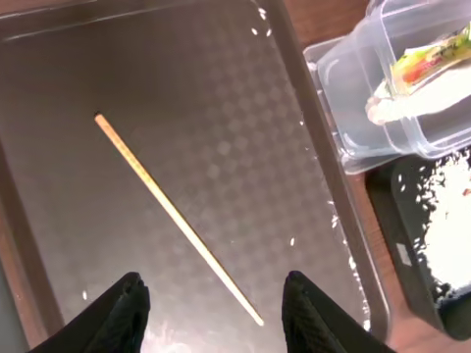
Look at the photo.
What planar move lines the claw up with the black tray at (x=467, y=312), no forward motion? 26.9 cm to the right / 19.9 cm down
Along the direction of approach, how far does the black tray at (x=467, y=312) lie ahead of the tips? 16.3 cm
